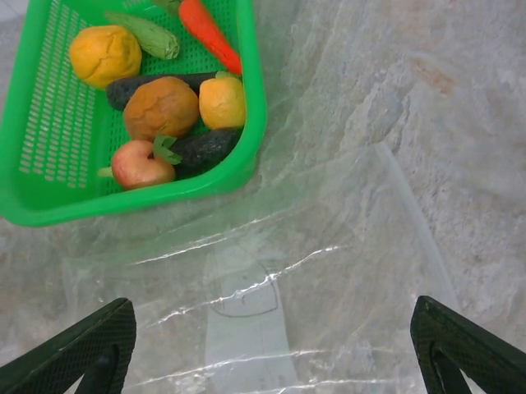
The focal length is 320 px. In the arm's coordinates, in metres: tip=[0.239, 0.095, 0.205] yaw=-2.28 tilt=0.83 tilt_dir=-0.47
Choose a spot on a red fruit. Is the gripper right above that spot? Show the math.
Red fruit: at (136, 164)
Going straight down, the gripper lands at: (330, 313)
Error right in the picture ~ -0.155 m
Error up in the picture ~ 0.125 m
Picture right, in the arm's axes = (cos(yaw), sin(yaw)) = (cos(-2.28), sin(-2.28)) = (-0.651, -0.759)
Picture up, in the arm's axes = (-sin(yaw), cos(yaw)) = (0.759, -0.651)
Move = error right * picture right + error up * picture up = -0.155 * (-0.651, -0.759) + 0.125 * (0.759, -0.651) = (0.196, 0.036) m
New position = tip + move = (0.239, 0.095) + (0.196, 0.036) = (0.435, 0.131) m
Length of the move = sqrt(0.196**2 + 0.036**2) = 0.199 m
Lined up (within 0.02 m)? 0.199 >= 0.02, so no
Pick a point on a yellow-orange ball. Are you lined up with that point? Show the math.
Yellow-orange ball: at (103, 53)
Going straight down, the gripper lands at: (330, 313)
Error right in the picture ~ -0.227 m
Error up in the picture ~ 0.277 m
Picture right, in the arm's axes = (cos(yaw), sin(yaw)) = (cos(-2.28), sin(-2.28)) = (-0.651, -0.759)
Picture up, in the arm's axes = (-sin(yaw), cos(yaw)) = (0.759, -0.651)
Move = error right * picture right + error up * picture up = -0.227 * (-0.651, -0.759) + 0.277 * (0.759, -0.651) = (0.358, -0.008) m
New position = tip + move = (0.239, 0.095) + (0.358, -0.008) = (0.597, 0.087) m
Length of the move = sqrt(0.358**2 + (-0.008)**2) = 0.358 m
Lined up (within 0.02 m)? 0.358 >= 0.02, so no
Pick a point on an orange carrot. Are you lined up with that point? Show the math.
Orange carrot: at (210, 33)
Going straight down, the gripper lands at: (330, 313)
Error right in the picture ~ -0.110 m
Error up in the picture ~ 0.302 m
Picture right, in the arm's axes = (cos(yaw), sin(yaw)) = (cos(-2.28), sin(-2.28)) = (-0.651, -0.759)
Picture up, in the arm's axes = (-sin(yaw), cos(yaw)) = (0.759, -0.651)
Move = error right * picture right + error up * picture up = -0.110 * (-0.651, -0.759) + 0.302 * (0.759, -0.651) = (0.301, -0.113) m
New position = tip + move = (0.239, 0.095) + (0.301, -0.113) = (0.540, -0.018) m
Length of the move = sqrt(0.301**2 + (-0.113)**2) = 0.322 m
Lined up (within 0.02 m)? 0.322 >= 0.02, so no
